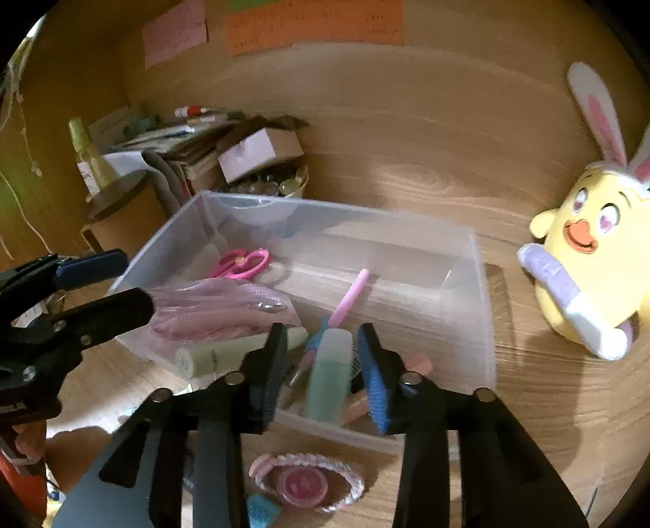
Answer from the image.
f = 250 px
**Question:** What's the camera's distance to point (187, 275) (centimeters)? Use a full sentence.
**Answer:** The range from the camera to point (187, 275) is 22.4 centimeters.

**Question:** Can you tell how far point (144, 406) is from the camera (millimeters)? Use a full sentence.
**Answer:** From where the picture was taken, point (144, 406) is about 58 millimeters away.

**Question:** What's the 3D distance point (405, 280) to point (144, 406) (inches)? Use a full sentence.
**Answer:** The estimated distance from point (144, 406) to point (405, 280) is 8.7 inches.

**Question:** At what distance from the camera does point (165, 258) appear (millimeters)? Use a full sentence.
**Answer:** Point (165, 258) is at a depth of 196 millimeters.

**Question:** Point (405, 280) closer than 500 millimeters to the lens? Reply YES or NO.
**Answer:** YES

